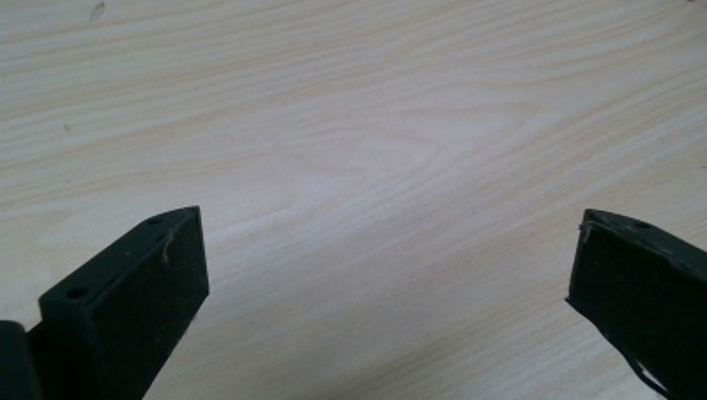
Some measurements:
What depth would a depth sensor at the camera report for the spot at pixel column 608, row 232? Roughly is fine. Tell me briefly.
Close to 3in.
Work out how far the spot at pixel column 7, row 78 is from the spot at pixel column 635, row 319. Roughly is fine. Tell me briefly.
Around 10in.
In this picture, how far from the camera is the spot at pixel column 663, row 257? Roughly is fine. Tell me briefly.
Estimated at 3in.
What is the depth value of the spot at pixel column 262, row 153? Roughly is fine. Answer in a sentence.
I'd say 7in.
